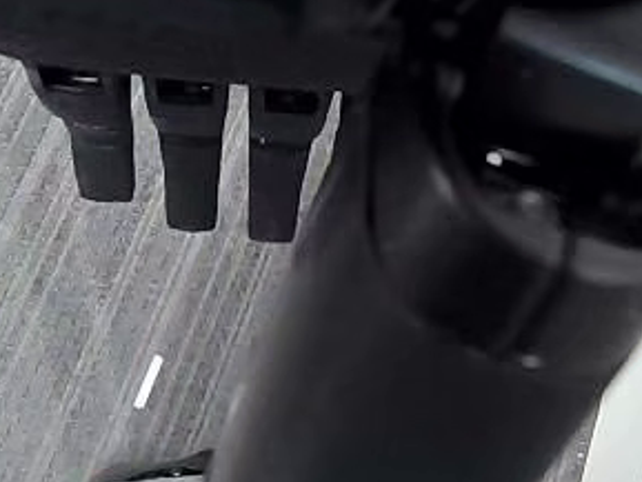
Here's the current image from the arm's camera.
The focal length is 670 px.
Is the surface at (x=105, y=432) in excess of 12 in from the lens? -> yes
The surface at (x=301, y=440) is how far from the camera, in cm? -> 7.0
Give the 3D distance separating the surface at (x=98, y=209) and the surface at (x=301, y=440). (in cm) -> 62.9
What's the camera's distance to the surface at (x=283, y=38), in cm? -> 6.4
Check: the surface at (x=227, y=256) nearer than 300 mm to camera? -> no
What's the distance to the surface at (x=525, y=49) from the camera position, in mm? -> 55
